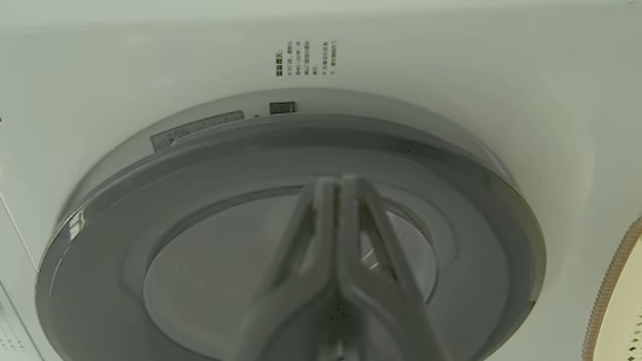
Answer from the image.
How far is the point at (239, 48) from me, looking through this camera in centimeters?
40.6
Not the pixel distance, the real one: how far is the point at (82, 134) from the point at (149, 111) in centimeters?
5.3
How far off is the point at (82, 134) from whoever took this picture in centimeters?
44.8
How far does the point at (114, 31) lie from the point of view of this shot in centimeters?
38.9
